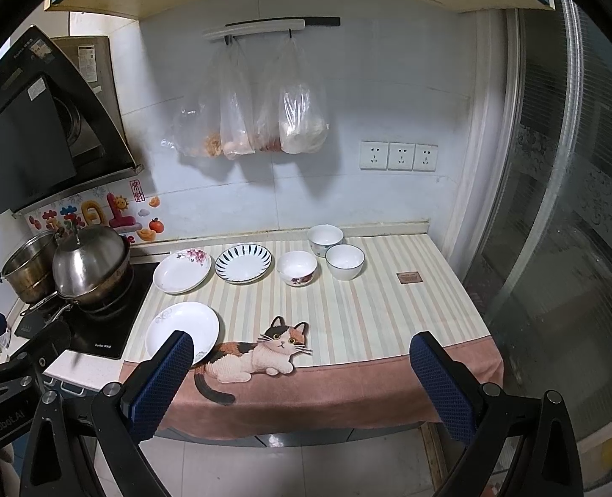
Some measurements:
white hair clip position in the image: no white hair clip in this image
the surface at (241, 347) distance to camera (cm): 57.5
the surface at (230, 239) depth (cm): 88.7
estimated 3D distance, the surface at (244, 162) to the back bowl @ (325, 239) (cm): 34.9
the small brown tag depth value (cm): 74.0
